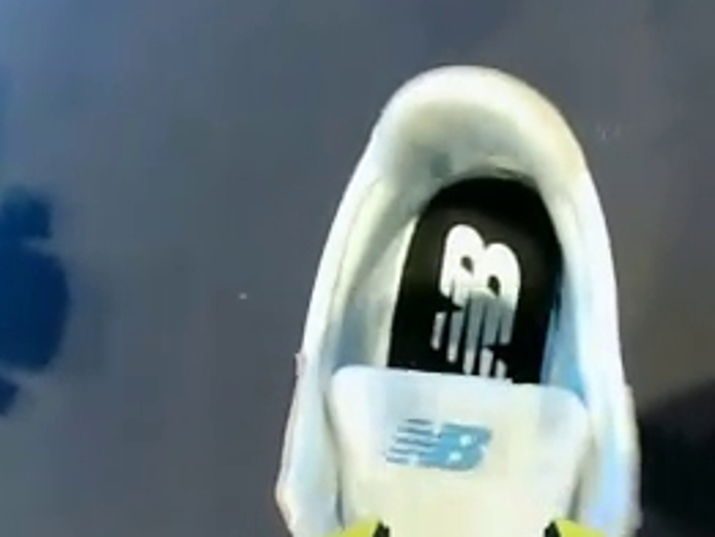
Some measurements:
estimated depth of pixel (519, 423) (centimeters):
13.9
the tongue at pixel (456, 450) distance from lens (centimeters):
14.1
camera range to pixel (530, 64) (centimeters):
25.7
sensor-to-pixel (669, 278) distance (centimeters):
22.1
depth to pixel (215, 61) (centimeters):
30.3
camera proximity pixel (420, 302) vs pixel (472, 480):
pixel (472, 480)
